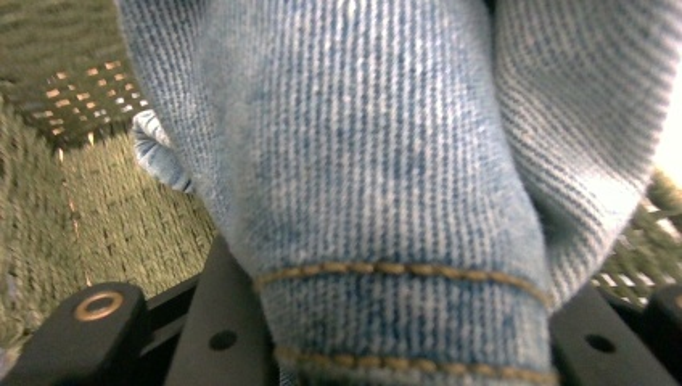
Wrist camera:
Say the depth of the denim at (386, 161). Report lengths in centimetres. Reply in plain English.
The depth of the denim at (386, 161) is 5.4 centimetres.
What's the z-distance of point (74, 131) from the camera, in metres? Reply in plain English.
Point (74, 131) lies at roughly 0.229 metres from the camera.
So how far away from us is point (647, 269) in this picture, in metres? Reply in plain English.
In this image, the depth of point (647, 269) is roughly 0.146 metres.
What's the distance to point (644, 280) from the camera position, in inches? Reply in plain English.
Point (644, 280) sits 5.8 inches from the camera.
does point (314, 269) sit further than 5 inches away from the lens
no
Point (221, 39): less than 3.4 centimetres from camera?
no
